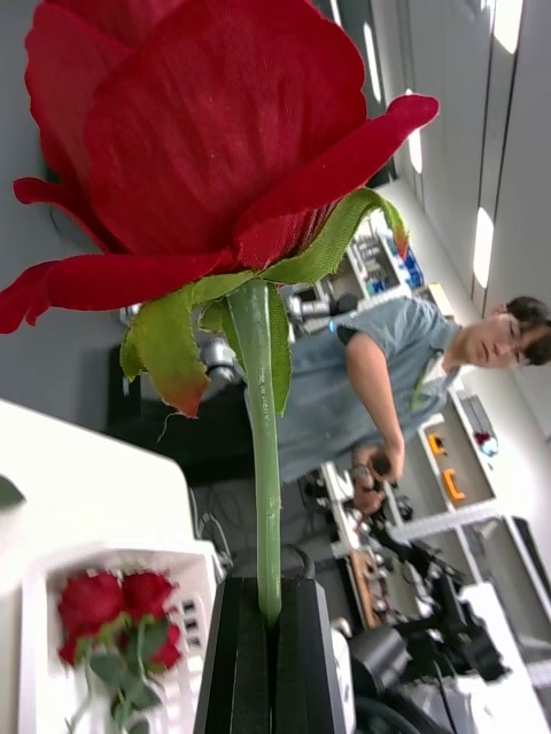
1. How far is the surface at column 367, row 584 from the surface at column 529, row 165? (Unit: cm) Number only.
356.3
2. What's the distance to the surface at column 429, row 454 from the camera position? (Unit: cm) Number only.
556.5
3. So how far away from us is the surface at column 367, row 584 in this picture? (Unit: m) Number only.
2.613
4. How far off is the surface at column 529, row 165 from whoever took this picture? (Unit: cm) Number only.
374.7
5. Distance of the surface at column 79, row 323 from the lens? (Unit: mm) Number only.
2138
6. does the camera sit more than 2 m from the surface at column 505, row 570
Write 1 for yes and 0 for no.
1
